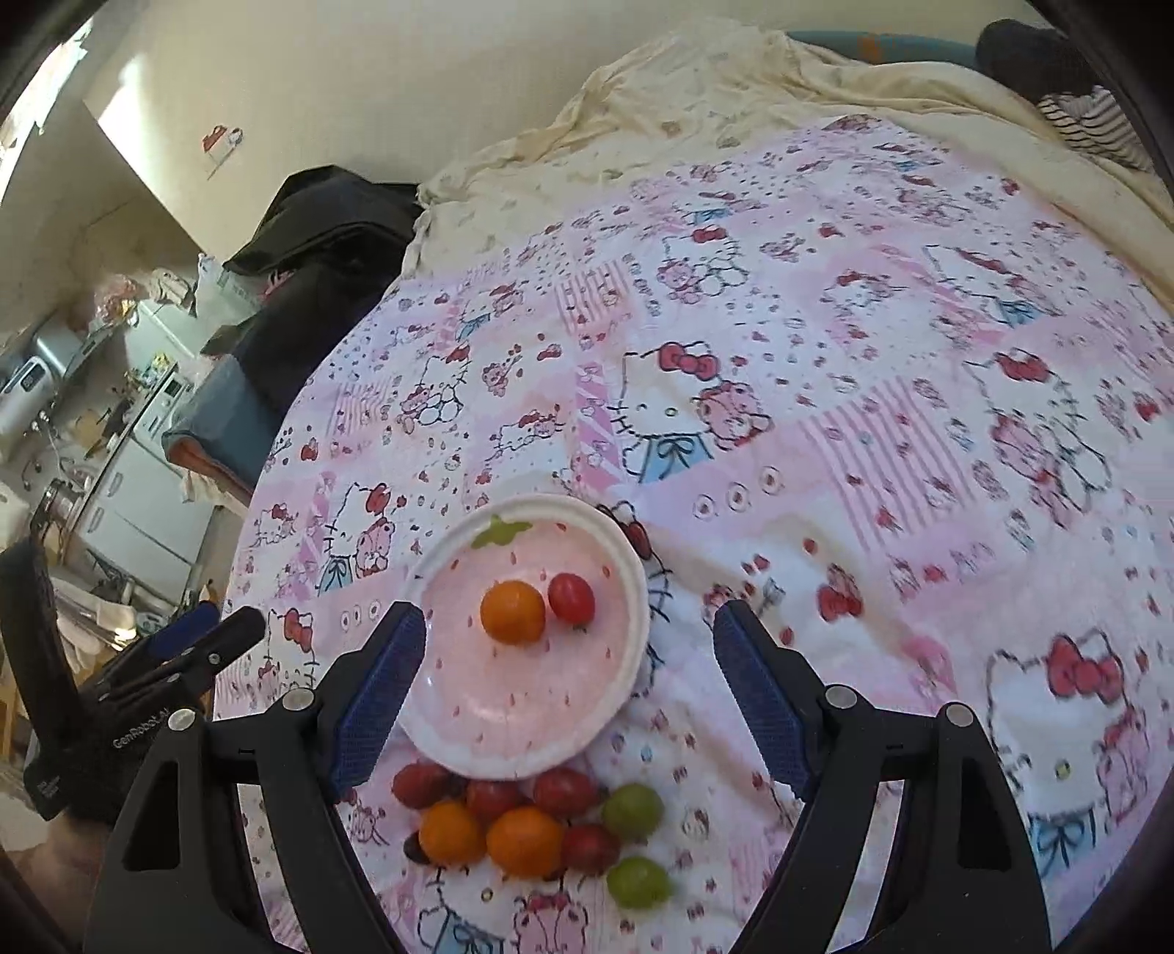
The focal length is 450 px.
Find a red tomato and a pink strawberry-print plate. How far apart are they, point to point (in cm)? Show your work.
Red tomato: at (569, 594), depth ≈ 27.3 cm
Pink strawberry-print plate: at (486, 710), depth ≈ 27.1 cm
Gap across the image ≈ 9.9 cm
Depth gap = 27.3 - 27.1 = 0.2 cm
Total distance = √(gap across the image² + depth gap²) = √(9.9² + 0.2²) = 9.9 cm
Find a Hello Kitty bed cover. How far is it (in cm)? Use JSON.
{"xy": [853, 389], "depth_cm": 24.9}
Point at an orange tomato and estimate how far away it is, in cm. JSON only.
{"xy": [511, 607], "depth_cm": 26.9}
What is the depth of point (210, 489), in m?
0.731
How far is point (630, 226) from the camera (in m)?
0.526
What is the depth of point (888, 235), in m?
0.310
